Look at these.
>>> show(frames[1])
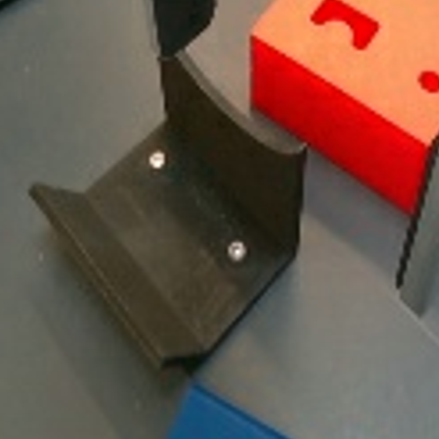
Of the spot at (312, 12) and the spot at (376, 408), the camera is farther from the spot at (312, 12).
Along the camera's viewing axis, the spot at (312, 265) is 0.340 m out.
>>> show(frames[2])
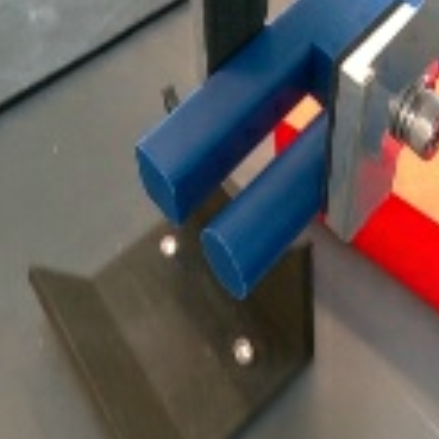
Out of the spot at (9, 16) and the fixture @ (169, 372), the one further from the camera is the spot at (9, 16).
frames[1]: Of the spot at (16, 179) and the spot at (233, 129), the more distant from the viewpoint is the spot at (16, 179).
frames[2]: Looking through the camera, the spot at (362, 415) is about 0.278 m away.
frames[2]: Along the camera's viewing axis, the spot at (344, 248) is 0.336 m out.
